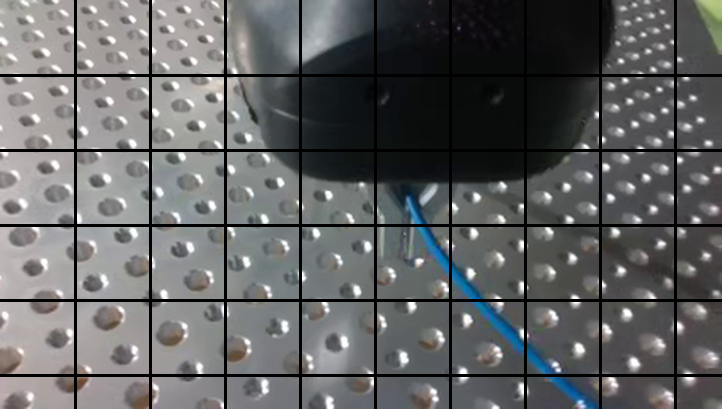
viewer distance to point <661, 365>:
18.3 centimetres
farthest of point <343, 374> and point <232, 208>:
point <232, 208>
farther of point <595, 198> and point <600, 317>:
point <595, 198>
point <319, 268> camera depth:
18.5 centimetres
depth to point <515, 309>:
18.7 centimetres
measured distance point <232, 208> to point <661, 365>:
16.4 centimetres
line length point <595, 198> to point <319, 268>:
12.9 centimetres
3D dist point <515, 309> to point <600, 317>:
3.3 centimetres
